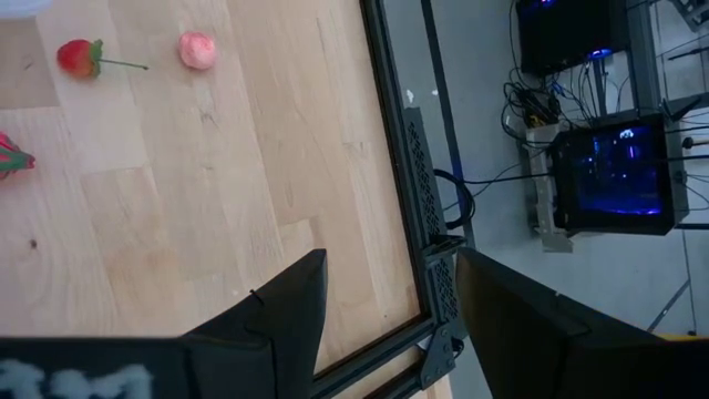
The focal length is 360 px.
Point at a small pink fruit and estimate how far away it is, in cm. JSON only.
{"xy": [197, 49], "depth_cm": 29.1}
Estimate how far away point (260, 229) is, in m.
0.338
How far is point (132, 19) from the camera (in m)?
0.284
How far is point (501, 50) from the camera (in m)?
2.056
